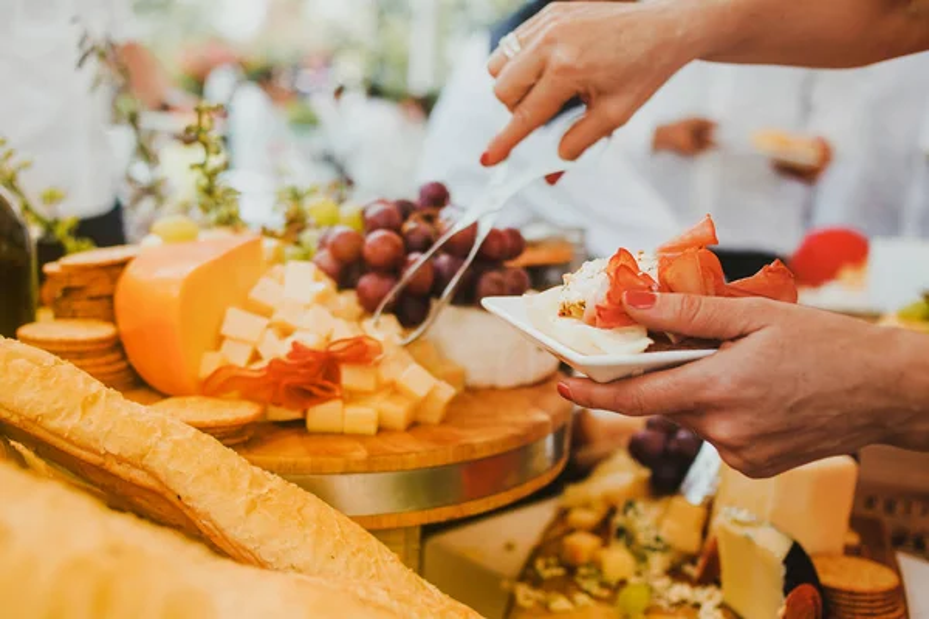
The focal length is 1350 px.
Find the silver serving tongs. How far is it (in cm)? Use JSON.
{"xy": [491, 206], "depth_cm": 111.5}
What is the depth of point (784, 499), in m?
1.087
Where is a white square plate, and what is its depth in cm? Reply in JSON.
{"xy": [587, 362], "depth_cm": 83.3}
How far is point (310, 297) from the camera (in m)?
1.126
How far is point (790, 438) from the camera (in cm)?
85.6
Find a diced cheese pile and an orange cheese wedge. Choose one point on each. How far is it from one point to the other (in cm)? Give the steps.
Diced cheese pile: at (324, 325), depth ≈ 109.8 cm
Orange cheese wedge: at (183, 305), depth ≈ 107.0 cm
Gap in the image plane ≈ 11.0 cm
Depth gap = 109.8 − 107.0 = 2.8 cm
Total distance = √(gap in the image plane² + depth gap²) = √(11.0² + 2.8²) = 11.4 cm
